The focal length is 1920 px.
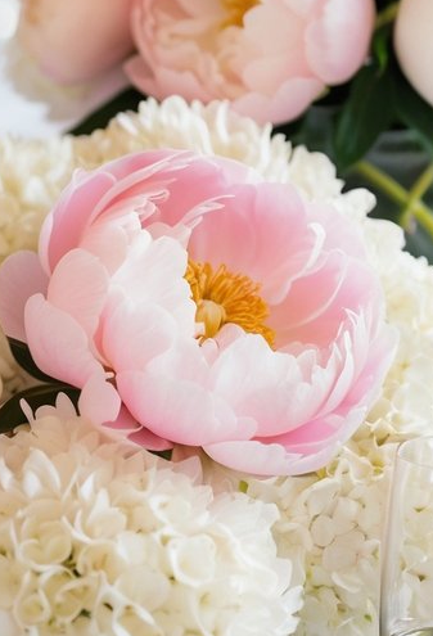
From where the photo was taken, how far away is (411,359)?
718 millimetres

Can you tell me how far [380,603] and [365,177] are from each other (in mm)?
380

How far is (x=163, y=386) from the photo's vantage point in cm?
62

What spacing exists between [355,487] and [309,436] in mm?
62

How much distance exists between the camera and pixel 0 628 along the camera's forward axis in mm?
591

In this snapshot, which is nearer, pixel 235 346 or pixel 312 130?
pixel 235 346

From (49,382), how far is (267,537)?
12 cm

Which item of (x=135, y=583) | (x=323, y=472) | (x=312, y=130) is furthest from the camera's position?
(x=312, y=130)

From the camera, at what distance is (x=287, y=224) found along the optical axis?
681mm

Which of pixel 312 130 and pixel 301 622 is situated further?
pixel 312 130

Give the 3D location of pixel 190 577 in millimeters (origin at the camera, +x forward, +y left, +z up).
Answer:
(594, 8, -79)

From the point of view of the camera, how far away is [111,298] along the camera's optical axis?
630mm

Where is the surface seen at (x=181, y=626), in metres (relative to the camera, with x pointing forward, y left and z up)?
(0.59, 0.01, -0.09)

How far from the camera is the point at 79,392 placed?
0.70 meters

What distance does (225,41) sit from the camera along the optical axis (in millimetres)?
937

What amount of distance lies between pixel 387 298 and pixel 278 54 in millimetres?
229

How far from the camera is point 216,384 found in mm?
626

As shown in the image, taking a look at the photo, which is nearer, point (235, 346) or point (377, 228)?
point (235, 346)

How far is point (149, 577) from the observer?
59 centimetres

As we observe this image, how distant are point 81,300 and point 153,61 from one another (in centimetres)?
35

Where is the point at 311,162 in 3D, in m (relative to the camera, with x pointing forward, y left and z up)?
(0.77, -0.04, 0.06)

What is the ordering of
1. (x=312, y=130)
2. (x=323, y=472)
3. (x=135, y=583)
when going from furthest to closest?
1. (x=312, y=130)
2. (x=323, y=472)
3. (x=135, y=583)

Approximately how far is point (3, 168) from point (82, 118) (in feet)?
0.99
